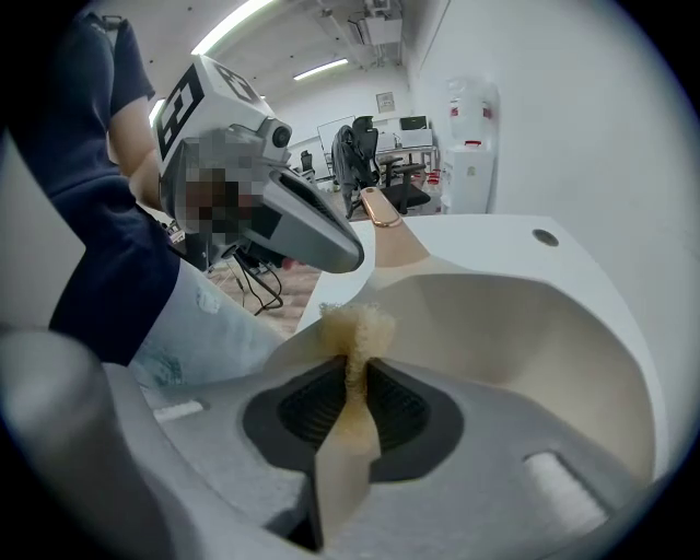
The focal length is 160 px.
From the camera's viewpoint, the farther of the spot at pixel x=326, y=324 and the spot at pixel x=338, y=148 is the spot at pixel x=338, y=148.
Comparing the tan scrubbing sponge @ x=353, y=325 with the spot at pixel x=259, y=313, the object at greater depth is the spot at pixel x=259, y=313.
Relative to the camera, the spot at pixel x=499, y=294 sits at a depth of 4.3 inches.
